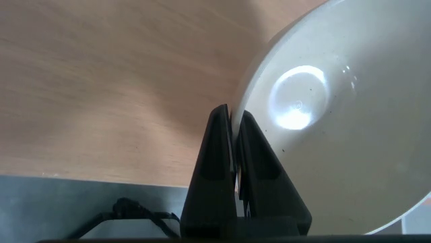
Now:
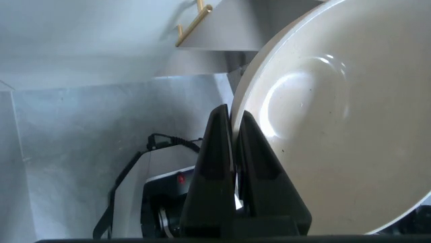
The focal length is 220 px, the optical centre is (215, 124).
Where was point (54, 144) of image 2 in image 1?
[9, 184]
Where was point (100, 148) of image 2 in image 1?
[60, 199]
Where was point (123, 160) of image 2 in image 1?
[80, 219]
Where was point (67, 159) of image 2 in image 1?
[16, 203]
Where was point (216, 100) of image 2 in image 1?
hidden
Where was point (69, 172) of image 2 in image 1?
[11, 218]
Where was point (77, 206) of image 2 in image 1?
out of view
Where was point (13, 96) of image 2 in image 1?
out of view
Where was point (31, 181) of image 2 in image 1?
out of view
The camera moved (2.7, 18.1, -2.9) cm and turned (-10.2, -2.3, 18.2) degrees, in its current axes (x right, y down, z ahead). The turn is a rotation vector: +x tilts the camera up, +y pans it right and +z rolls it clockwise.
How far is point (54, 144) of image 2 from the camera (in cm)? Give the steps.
Same point in image 1: (9, 184)
Lens distortion: small
Without the rotation = (9, 184) rotated by (10.2, 2.3, -18.2) degrees = (55, 197)
Disparity in y = 197 - 144 = 53 px
Pixels from centre = 197 - 124 = 73 px
Depth = (focal length · move down - pixels from centre · move ahead) / disparity = (220 · 18.1 - 73 · (-2.9)) / 53 = (3982 - (-211.7)) / 53 = 4193.7 / 53 = 79.1 cm
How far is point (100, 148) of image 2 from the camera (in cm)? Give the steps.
Same point in image 1: (60, 199)
Lens distortion: small
Without the rotation = (60, 199) rotated by (10.2, 2.3, -18.2) degrees = (104, 196)
Disparity in y = 196 - 148 = 48 px
Pixels from centre = 196 - 124 = 72 px
Depth = (focal length · move down - pixels from centre · move ahead) / disparity = (220 · 18.1 - 72 · (-2.9)) / 48 = (3982 - (-208.8)) / 48 = 4190.8 / 48 = 87.3 cm
